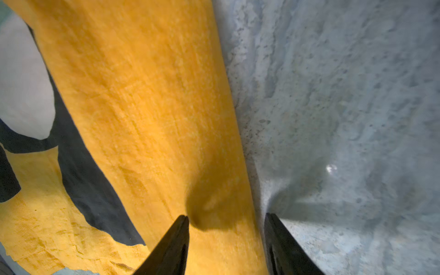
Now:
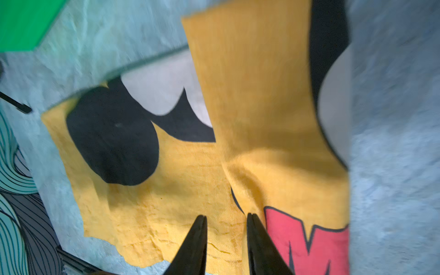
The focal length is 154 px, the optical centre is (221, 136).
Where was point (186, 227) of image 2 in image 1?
[67, 231]
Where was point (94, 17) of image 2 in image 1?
out of view
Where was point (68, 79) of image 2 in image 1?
out of view
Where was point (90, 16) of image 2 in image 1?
out of view
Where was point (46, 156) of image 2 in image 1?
out of view
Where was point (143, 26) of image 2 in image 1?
out of view
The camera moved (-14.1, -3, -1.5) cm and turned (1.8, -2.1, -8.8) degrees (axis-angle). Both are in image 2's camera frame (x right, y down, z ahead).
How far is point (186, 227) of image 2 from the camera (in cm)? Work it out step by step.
In image 1: (67, 231)
Lens distortion: small, but non-square pixels can throw off triangulation
Estimated depth ≈ 19.8 cm
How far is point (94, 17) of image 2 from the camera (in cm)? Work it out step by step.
In image 1: out of view, so can't triangulate
Estimated depth ≈ 19.2 cm
